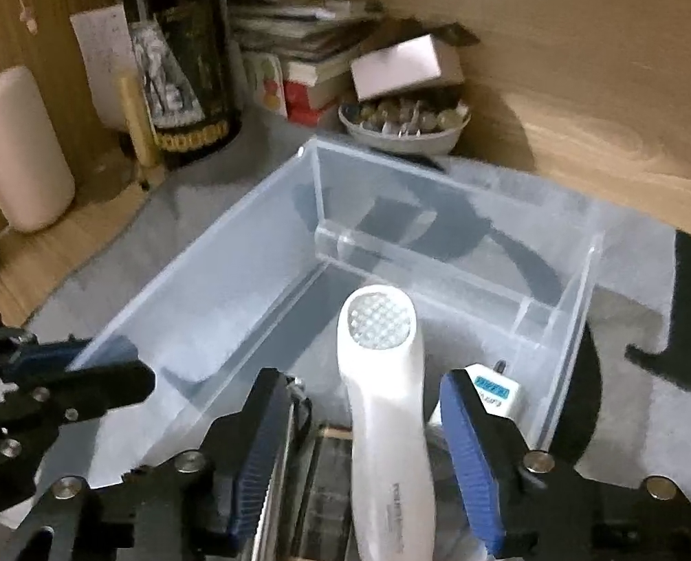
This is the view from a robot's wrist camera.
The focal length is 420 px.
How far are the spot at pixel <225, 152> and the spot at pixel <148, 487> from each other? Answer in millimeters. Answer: Looks like 282 mm.
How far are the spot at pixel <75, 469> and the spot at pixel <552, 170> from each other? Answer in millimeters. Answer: Looks like 414 mm.
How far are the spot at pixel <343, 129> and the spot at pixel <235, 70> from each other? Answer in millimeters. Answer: Looks like 101 mm.
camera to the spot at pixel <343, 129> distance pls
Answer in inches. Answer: Depth: 12.9 in.
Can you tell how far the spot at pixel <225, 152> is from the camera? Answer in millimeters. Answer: I'd estimate 308 mm.
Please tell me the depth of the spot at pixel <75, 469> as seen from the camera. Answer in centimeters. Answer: The depth is 17.4 cm.
